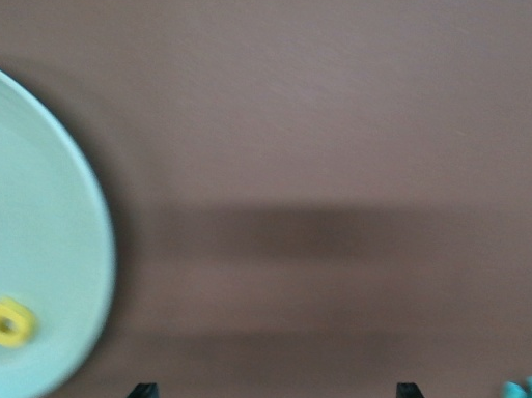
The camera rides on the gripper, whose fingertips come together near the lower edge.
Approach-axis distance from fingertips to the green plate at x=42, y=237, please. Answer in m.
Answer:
around 0.058 m
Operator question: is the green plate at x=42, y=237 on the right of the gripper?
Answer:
no
